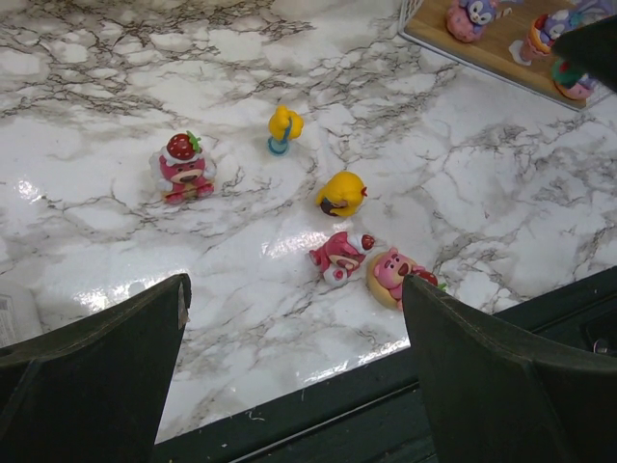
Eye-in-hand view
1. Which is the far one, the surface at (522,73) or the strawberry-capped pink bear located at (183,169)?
the surface at (522,73)
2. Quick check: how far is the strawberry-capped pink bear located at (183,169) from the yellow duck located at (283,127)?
~3.9 inches
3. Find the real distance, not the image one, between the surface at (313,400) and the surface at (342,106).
~12.2 inches
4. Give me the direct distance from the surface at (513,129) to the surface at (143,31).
~18.1 inches
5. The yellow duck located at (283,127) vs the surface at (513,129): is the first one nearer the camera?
yes
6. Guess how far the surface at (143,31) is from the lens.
~15.0 inches
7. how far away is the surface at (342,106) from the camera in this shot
~16.8 inches
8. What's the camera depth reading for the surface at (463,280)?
~16.4 inches
